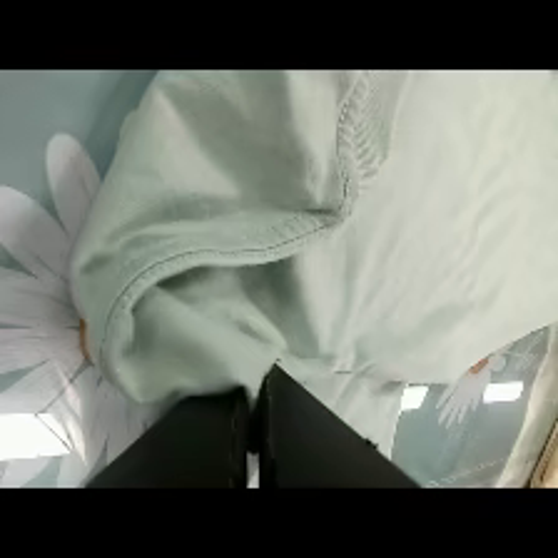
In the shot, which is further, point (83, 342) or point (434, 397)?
point (434, 397)

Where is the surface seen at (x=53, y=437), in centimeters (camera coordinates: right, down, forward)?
(-6.2, 4.4, 17.8)

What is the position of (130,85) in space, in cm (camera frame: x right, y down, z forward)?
(-3.4, -5.3, 15.5)

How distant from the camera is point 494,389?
0.473 meters

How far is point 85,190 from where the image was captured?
15.7 centimetres

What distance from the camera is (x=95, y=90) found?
0.149 metres

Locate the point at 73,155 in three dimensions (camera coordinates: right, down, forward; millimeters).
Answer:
(-47, -34, 151)

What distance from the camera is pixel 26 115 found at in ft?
0.459

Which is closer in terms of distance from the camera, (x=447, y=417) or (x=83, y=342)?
(x=83, y=342)

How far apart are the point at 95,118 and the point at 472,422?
0.402m

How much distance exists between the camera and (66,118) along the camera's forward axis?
14.6 centimetres

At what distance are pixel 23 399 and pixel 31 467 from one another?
24 mm

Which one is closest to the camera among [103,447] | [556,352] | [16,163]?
[16,163]

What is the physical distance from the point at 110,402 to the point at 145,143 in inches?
3.26

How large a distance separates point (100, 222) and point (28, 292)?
27 mm

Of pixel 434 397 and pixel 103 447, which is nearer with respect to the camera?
pixel 103 447

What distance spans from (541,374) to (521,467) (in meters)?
0.139

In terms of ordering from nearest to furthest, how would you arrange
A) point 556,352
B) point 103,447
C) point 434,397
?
point 103,447, point 434,397, point 556,352

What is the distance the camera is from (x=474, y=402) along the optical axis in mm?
450

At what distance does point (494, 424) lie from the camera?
0.509 meters

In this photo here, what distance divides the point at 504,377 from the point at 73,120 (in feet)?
1.395

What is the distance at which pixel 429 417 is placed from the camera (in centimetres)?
39.5

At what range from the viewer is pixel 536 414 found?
23.75 inches
